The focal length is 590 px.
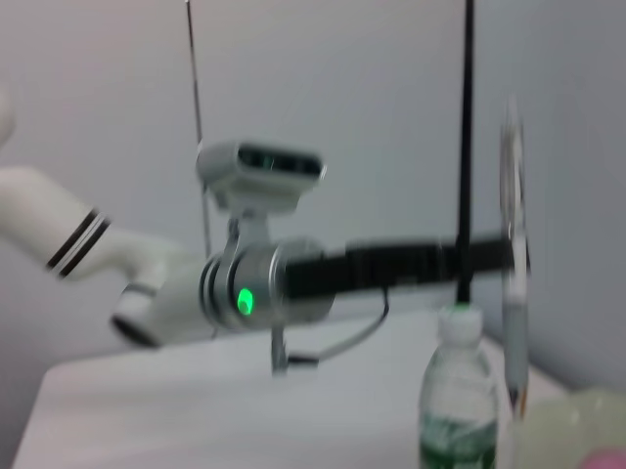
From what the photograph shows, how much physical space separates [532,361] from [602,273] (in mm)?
192

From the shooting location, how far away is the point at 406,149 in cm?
89.5

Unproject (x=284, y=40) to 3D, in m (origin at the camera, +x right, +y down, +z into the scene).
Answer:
(-0.048, -0.264, 0.804)

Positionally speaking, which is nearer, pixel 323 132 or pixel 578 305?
pixel 578 305

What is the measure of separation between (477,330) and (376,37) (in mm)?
537

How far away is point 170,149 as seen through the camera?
0.800 metres

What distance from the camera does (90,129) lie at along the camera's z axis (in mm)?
762

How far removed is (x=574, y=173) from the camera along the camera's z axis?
26.87 inches

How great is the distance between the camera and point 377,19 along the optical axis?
0.832m

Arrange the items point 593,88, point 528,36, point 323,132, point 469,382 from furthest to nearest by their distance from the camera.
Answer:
point 323,132 → point 528,36 → point 593,88 → point 469,382

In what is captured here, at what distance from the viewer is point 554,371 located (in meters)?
0.761

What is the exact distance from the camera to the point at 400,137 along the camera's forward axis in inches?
34.94

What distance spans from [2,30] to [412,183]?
581 mm

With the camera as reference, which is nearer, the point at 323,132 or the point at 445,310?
the point at 445,310

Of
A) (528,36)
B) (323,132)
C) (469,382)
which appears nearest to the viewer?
(469,382)

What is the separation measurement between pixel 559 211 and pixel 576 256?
0.189 feet

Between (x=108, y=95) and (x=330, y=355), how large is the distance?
0.446 meters

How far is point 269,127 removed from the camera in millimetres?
831

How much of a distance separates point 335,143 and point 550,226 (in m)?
0.316

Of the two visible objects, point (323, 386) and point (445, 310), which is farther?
point (323, 386)

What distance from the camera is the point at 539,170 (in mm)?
744

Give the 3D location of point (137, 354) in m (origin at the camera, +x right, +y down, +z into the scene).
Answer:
(-0.256, 0.167, 0.837)

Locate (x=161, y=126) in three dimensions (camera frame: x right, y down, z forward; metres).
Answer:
(-0.209, -0.145, 0.789)
